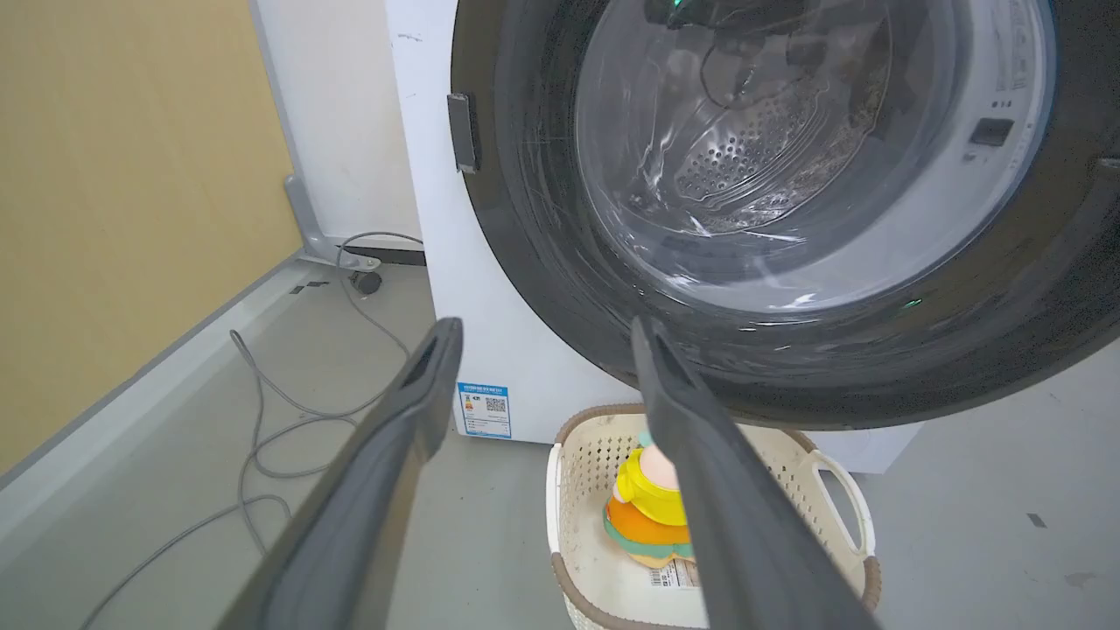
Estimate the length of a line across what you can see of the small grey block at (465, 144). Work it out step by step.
Physical size ≈ 6.2 cm
Endpoints: (458, 93), (469, 172)
Size in the image = √((469 - 458)² + (172 - 93)²) = 80 px
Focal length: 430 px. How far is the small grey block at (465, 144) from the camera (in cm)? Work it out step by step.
Depth = focal length · physical size / size in the image = 430 · 6.2 / 80 = 33.3 cm
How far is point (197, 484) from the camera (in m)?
0.615
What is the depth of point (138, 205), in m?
0.661
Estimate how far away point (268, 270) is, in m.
0.951
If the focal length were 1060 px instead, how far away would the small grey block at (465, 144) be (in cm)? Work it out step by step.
Depth = focal length · physical size / size in the image = 1060 · 6.2 / 80 = 82.2 cm
